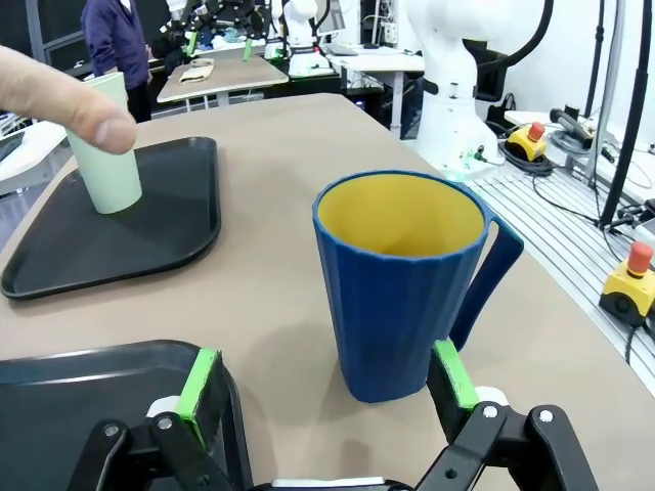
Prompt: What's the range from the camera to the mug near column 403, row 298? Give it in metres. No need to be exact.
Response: I'd say 0.14 metres.

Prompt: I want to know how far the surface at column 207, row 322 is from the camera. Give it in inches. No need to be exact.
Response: About 10 inches from the camera.

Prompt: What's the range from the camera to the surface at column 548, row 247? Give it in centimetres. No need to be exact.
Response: About 55 centimetres.

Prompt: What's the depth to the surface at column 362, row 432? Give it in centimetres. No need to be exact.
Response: Around 19 centimetres.

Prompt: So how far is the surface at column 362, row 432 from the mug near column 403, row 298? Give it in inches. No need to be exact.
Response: I get 4 inches.

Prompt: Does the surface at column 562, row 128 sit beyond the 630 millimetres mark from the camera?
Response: yes

